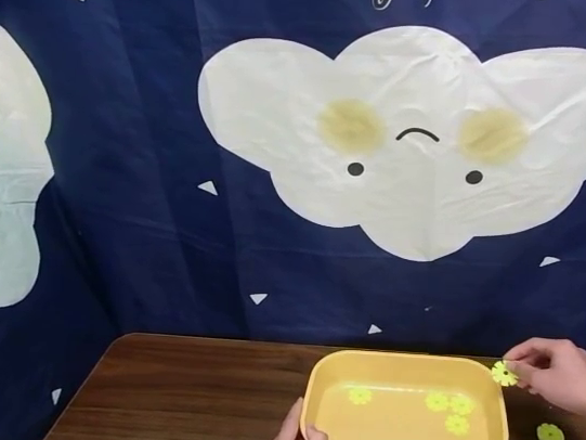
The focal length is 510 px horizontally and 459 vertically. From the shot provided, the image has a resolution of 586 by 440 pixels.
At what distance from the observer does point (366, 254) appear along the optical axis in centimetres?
65.2

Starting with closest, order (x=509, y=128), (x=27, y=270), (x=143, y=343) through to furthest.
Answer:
(x=509, y=128) < (x=27, y=270) < (x=143, y=343)

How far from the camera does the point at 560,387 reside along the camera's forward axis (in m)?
0.495

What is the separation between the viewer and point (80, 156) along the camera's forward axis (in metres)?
0.665

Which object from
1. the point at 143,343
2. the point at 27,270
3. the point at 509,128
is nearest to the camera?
the point at 509,128

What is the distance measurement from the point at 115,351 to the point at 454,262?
53.5 cm

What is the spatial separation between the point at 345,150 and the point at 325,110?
0.179ft

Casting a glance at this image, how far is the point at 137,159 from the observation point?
0.652 metres

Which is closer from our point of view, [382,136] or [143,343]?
[382,136]

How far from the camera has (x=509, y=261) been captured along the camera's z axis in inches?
24.25

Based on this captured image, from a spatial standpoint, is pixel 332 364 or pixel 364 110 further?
pixel 332 364

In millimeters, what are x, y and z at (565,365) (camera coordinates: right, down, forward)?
(292, 174, 506)

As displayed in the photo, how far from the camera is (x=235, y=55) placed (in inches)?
20.80

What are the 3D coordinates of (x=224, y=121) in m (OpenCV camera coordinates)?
(-0.072, -0.119, 0.576)

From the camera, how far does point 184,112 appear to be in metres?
0.587

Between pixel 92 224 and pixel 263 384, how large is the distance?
13.21 inches

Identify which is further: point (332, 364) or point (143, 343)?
point (143, 343)

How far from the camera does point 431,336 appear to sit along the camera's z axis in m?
0.735

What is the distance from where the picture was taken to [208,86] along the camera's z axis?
1.821ft

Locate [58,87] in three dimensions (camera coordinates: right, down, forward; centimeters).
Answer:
(-25.2, -16.1, 61.2)

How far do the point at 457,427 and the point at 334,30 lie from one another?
547 millimetres

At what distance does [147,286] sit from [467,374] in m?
0.485

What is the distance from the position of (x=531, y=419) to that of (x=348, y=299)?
309 mm
